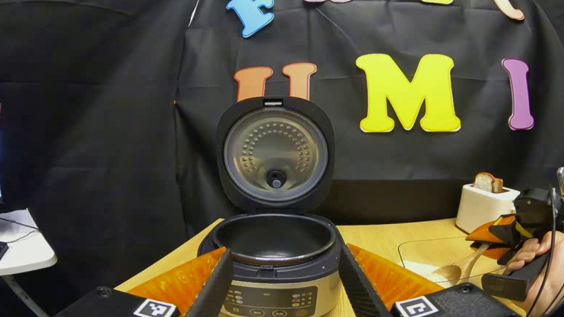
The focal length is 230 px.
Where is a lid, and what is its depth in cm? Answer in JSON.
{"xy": [273, 132], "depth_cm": 42.1}
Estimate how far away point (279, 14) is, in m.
0.800
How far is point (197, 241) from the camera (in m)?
0.586
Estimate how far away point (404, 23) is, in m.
0.628
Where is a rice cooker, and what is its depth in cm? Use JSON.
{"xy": [282, 240], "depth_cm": 40.6}
